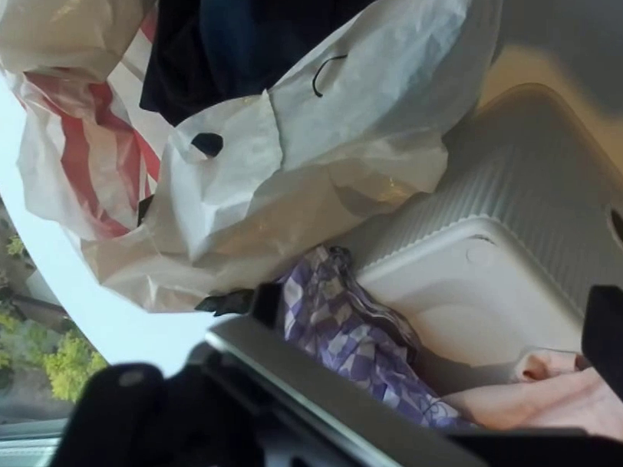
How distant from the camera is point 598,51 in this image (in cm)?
35.7

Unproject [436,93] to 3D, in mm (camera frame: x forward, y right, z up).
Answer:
(290, 65, 73)

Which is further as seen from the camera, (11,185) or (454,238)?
(11,185)

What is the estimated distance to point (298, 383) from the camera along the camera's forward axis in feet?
0.32

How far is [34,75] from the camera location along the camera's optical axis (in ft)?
1.10

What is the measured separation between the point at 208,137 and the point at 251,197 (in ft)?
0.14

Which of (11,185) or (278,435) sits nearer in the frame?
(278,435)

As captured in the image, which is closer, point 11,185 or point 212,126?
point 212,126

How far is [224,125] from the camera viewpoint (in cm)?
31.1

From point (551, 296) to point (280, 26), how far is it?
216mm

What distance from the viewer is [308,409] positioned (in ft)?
0.29

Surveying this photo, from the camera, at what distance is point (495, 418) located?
1.037ft

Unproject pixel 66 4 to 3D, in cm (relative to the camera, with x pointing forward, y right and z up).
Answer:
(33.0, -14.2, 13.4)

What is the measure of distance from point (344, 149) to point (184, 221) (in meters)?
0.10

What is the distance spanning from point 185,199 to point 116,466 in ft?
0.84

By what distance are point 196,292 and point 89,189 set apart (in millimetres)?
88

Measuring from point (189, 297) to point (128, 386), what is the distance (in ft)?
0.85

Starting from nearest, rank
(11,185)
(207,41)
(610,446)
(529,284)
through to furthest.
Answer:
1. (610,446)
2. (529,284)
3. (207,41)
4. (11,185)

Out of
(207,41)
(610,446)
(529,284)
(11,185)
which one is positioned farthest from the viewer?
(11,185)

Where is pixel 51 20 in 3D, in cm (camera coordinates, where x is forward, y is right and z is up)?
(33.0, -15.1, 12.4)

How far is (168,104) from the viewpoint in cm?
38.6

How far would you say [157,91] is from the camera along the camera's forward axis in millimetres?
389

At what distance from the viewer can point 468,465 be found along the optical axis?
0.245 feet
